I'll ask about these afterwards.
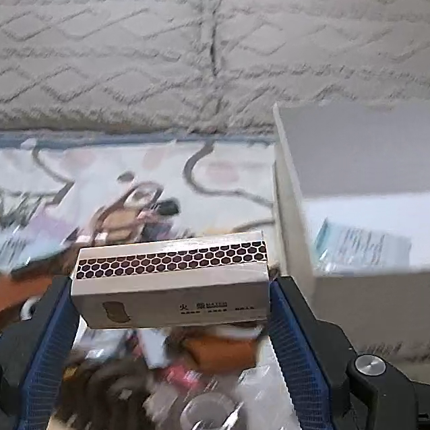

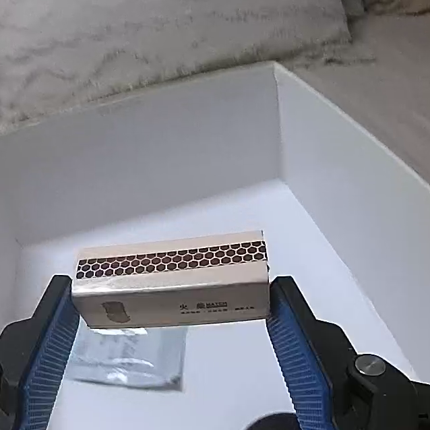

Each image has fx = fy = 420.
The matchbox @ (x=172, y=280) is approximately 0.025 m in width.
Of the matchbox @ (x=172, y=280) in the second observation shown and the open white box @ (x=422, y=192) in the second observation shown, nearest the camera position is the matchbox.
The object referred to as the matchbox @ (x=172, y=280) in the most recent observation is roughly 0.053 m long.
